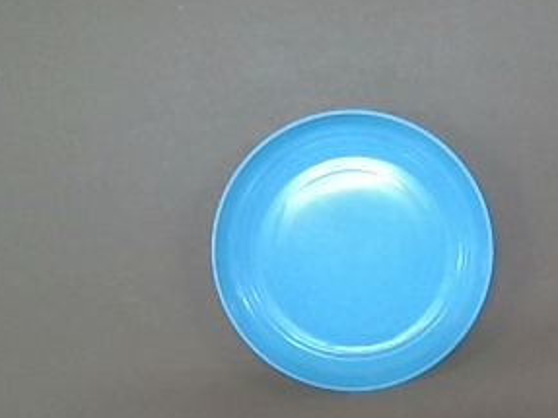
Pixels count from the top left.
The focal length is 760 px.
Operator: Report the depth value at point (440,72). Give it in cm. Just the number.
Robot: 54.3
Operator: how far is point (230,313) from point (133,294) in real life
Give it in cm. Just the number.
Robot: 7.9
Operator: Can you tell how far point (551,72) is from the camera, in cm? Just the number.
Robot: 53.6
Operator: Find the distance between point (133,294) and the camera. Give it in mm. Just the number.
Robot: 566
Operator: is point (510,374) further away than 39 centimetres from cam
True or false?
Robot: True.
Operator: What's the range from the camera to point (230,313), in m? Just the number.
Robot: 0.537
